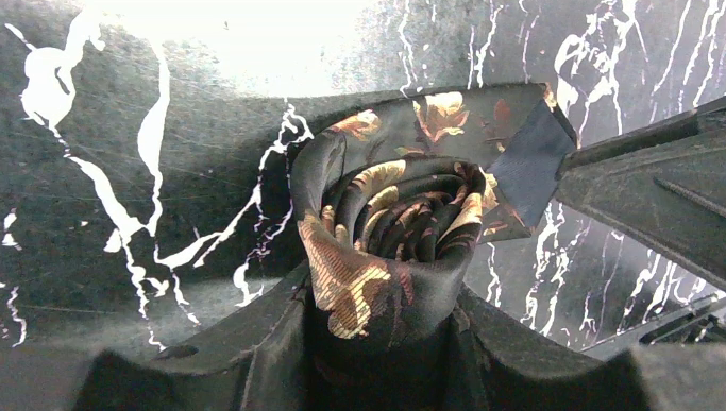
Which has the lower depth value, the spot at pixel (245, 244) or the spot at pixel (116, 215)?
The nearer one is the spot at pixel (116, 215).
Please compare the spot at pixel (241, 106) and the spot at pixel (43, 369) and say which is nearer to the camera.
It looks like the spot at pixel (43, 369) is nearer.
i need the depth for the spot at pixel (201, 131)
It's about 6.0 inches away.
Where along the depth axis is the spot at pixel (475, 340), counting from the camera?
Depth: 3.2 inches.
Distance of the spot at pixel (638, 85) from the lens?
Somewhere near 10.4 inches.
Please give distance of the spot at pixel (43, 369) from the spot at pixel (245, 244).
I get 5.6 inches.
